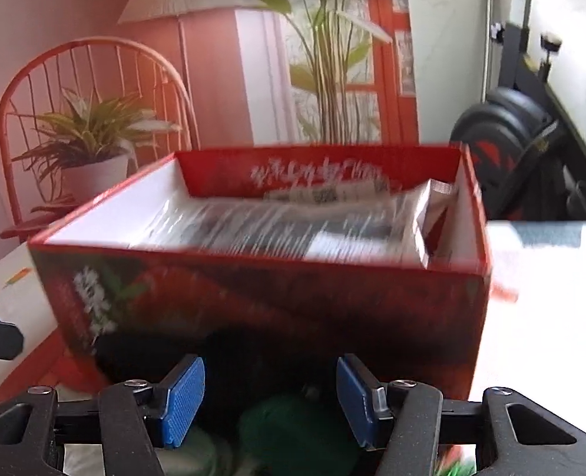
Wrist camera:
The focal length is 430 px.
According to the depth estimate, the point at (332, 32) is 88.5 centimeters from the camera.
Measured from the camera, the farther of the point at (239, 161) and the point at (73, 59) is the point at (73, 59).
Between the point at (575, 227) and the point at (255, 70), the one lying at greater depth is the point at (255, 70).
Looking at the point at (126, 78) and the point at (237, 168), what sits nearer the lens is the point at (237, 168).
